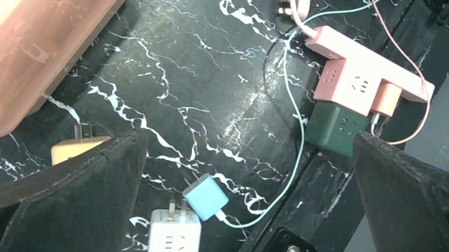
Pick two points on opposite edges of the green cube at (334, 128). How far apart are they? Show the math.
Real span ≈ 5.6 cm
Endpoints: (327, 148), (344, 107)
Span in pixels = √((344 - 327)² + (148 - 107)²) = 44 px
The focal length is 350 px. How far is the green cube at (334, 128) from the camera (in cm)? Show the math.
Distance from the camera = focal length · real span / span in pixels = 350 · 5.6 / 44 = 44.5 cm
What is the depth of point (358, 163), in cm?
14.3
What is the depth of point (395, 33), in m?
0.544
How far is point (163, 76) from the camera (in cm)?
45.0
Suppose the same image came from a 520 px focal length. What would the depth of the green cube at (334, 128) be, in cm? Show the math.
Distance from the camera = focal length · real span / span in pixels = 520 · 5.6 / 44 = 66.2 cm
